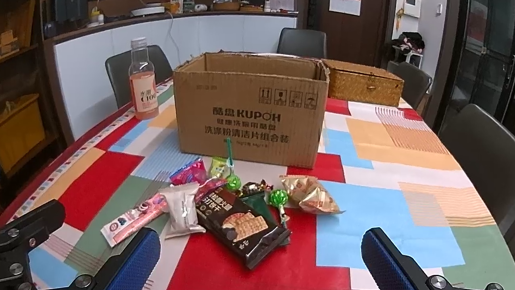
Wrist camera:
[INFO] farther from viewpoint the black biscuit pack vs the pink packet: the pink packet
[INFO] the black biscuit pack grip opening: 54 mm
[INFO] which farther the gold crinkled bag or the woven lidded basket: the woven lidded basket
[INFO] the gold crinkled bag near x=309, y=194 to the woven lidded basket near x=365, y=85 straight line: 526 mm
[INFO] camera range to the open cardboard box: 355 mm
